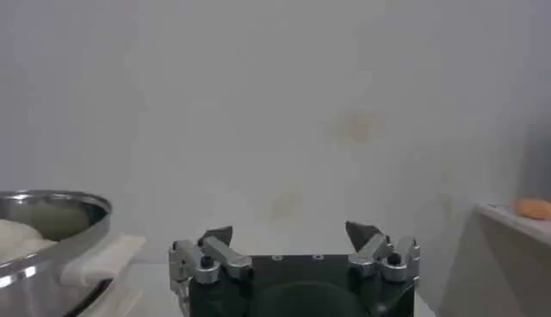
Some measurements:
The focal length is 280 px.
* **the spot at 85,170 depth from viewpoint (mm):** 614
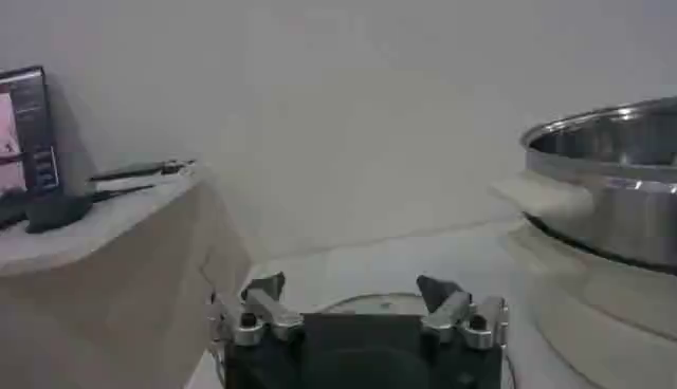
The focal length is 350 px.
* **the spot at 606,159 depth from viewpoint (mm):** 410
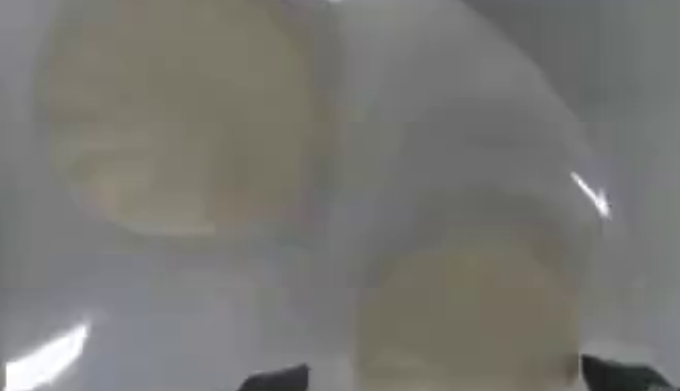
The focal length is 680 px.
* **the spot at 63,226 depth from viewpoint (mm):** 222
